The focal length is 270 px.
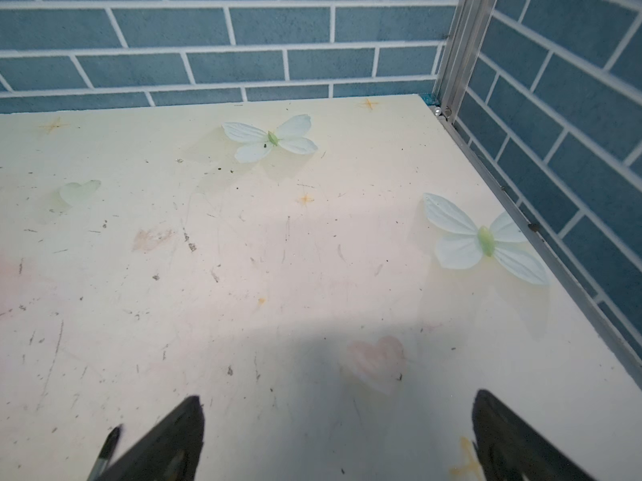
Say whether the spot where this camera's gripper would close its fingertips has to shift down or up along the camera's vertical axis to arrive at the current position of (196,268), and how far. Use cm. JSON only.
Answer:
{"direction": "up", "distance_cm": 3.3}

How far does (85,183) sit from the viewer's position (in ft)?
0.897

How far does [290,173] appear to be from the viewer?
0.284 metres

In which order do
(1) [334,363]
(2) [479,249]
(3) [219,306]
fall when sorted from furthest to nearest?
(2) [479,249]
(3) [219,306]
(1) [334,363]

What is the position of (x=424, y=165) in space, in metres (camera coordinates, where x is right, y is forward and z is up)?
(0.113, 0.292, 0.075)

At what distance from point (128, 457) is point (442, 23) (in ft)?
1.575

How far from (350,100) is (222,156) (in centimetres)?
19.0

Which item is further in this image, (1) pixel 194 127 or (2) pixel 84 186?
(1) pixel 194 127

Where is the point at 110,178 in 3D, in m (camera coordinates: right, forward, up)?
(-0.207, 0.278, 0.057)

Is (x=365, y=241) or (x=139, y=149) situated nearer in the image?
(x=365, y=241)

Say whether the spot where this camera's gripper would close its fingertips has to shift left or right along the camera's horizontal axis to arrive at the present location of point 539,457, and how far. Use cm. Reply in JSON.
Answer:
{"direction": "right", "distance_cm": 4.9}

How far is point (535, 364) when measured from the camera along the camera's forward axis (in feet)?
0.537

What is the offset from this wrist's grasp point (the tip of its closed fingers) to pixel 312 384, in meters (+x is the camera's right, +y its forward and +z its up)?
(-0.008, 0.067, -0.027)

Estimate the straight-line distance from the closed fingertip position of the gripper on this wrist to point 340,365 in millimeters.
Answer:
76

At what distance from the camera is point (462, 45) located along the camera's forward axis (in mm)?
362

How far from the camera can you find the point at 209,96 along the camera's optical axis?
39.4cm

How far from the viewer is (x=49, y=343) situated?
17.6 cm

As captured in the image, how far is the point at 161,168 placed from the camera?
0.949 feet

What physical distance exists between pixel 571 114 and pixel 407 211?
0.174 metres

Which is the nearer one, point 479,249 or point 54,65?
point 479,249

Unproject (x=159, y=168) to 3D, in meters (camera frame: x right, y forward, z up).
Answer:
(-0.166, 0.288, 0.068)

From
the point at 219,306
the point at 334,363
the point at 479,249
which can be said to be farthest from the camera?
the point at 479,249

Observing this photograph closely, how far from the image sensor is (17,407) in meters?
0.154

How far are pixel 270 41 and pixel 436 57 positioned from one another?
9.12 inches

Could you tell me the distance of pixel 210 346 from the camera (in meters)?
0.174

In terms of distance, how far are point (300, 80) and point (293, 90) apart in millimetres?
16

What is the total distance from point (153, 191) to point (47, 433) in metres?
0.183
